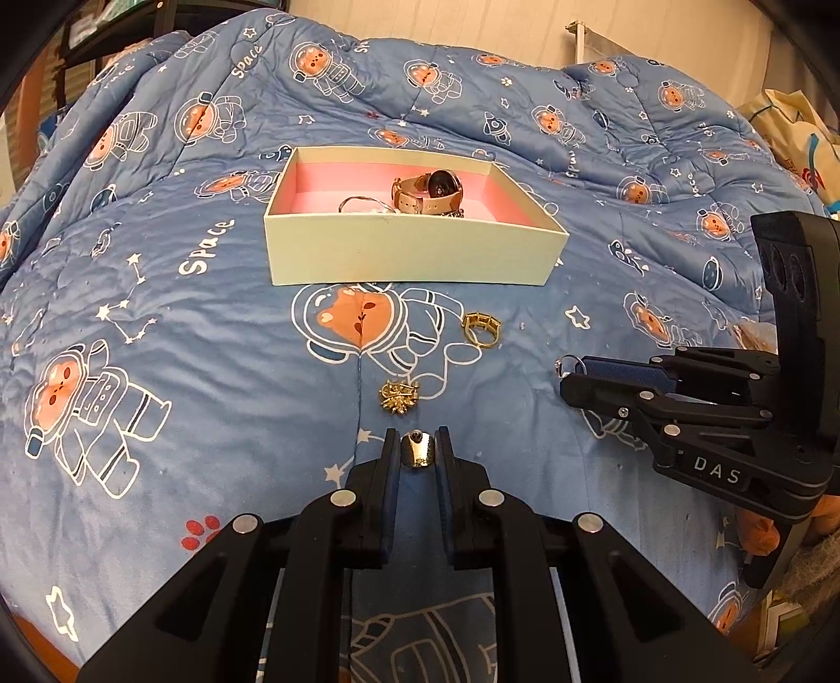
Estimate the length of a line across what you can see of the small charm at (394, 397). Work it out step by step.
Real size: about 1.7 cm
Opposite edges: (381, 396), (418, 399)
Size in the image = sqrt((418 - 381)^2 + (399 - 396)^2) = 37 px
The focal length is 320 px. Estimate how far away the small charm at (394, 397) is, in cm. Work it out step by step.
Depth = focal length * real size / size in the image = 320 * 1.7 / 37 = 14.7 cm
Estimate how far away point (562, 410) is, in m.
0.158
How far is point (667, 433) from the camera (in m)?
0.092
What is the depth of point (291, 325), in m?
0.164
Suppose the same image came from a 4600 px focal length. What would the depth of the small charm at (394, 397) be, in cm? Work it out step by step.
Depth = focal length * real size / size in the image = 4600 * 1.7 / 37 = 211.4 cm
